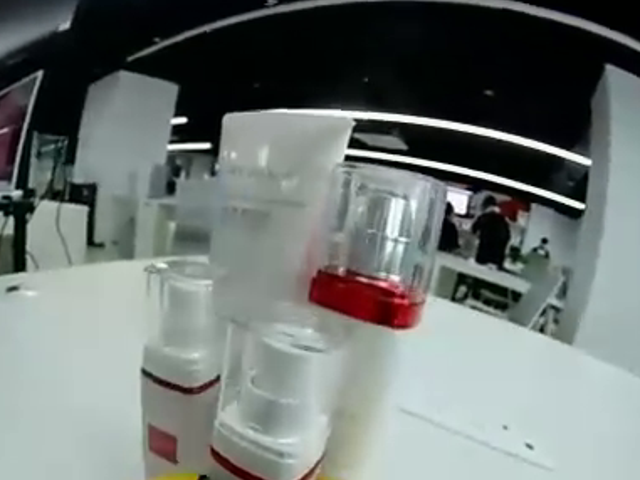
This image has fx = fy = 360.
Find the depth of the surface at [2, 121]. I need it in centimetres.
50 cm
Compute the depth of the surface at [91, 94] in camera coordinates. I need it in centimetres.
393 cm
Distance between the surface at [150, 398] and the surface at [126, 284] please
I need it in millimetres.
430 mm
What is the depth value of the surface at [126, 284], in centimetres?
48 cm
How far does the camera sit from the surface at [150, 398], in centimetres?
11 cm
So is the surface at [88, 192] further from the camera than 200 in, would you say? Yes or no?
no
